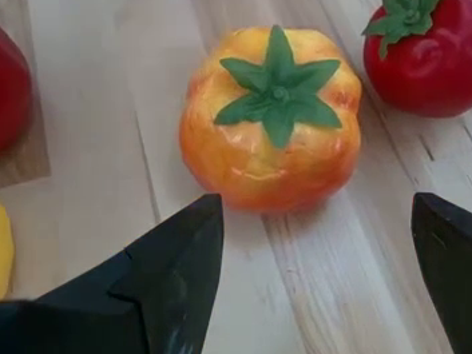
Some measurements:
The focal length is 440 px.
Would rotating the camera to the left push the red fruit @ x=437, y=24 further from the centre of view?
=> Yes.
Want the red fruit @ x=437, y=24 farther from the image centre? Push it from which side, left or right?
=> Left.
